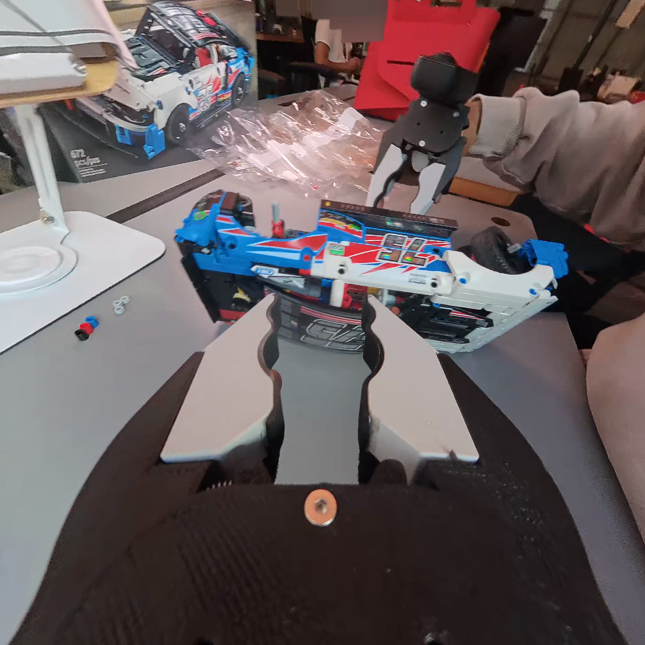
The lego box at 157,87 is at a depth of 43.1 cm.
The Euclidean distance from the spot at pixel 170,97 to the lego box at 157,87 measures 2.4 cm.
Relative to the camera, the spot at pixel 106,43 sits at a depth of 25.8 cm.
Along the camera's viewing axis, the spot at pixel 594,75 is 366.3 cm out.
